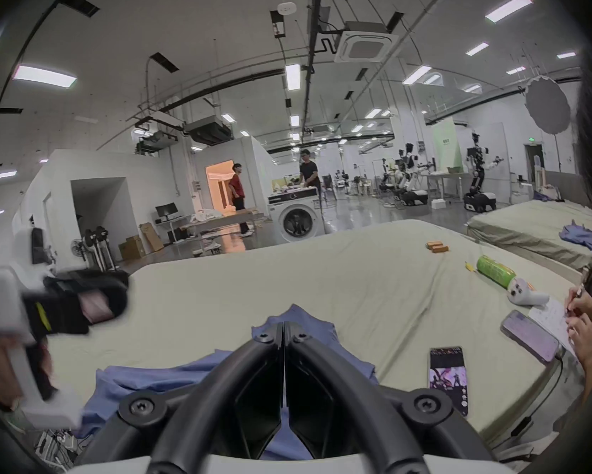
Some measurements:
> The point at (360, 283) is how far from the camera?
Approx. 0.62 m.
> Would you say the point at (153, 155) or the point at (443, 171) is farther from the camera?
The point at (153, 155).
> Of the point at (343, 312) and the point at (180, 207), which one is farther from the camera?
The point at (180, 207).
